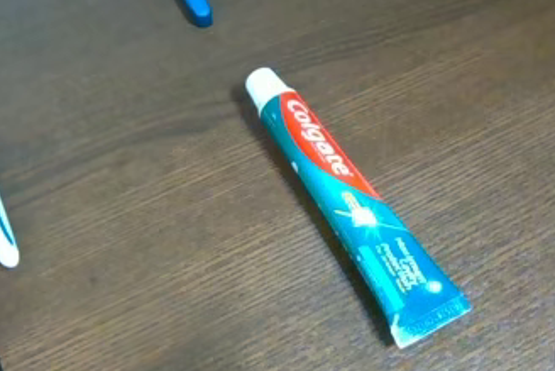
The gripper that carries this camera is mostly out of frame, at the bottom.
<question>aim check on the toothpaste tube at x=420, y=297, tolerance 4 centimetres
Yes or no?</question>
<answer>No</answer>
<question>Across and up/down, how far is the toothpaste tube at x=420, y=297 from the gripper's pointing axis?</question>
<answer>6.0 centimetres to the right and 6.3 centimetres down</answer>
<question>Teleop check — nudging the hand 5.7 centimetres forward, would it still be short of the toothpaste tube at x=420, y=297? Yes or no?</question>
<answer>Yes</answer>
